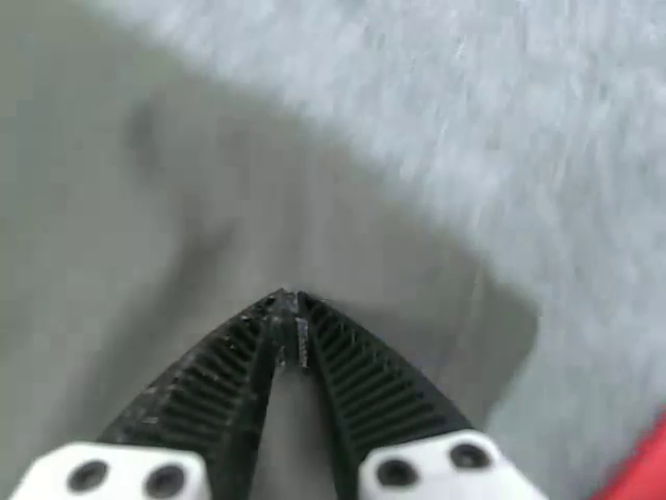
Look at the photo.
Q1. What's the distance to the surface at x=75, y=416 from the camera position?
A1. Approximately 14.4 centimetres.

Q2. Say the depth of the surface at x=408, y=54.
A2. Estimated at 15.0 centimetres.

Q3. What is the distance between the camera and the surface at x=37, y=52?
A3. I'd say 14.0 centimetres.

Q4. How far away from the viewer does the surface at x=366, y=17 sit?
A4. About 14.8 centimetres from the camera.

Q5. Could you work out the distance between the surface at x=553, y=102 and the surface at x=408, y=54?
A5. Looks like 5.1 centimetres.

Q6. Tell me the distance between the camera and the surface at x=621, y=15.
A6. Its depth is about 15.7 centimetres.

Q7. How far into the scene is the surface at x=287, y=57, counting from the camera?
A7. Around 14.7 centimetres.

Q8. Tell me the distance between the camera and the surface at x=553, y=102.
A8. 15.7 centimetres from the camera.

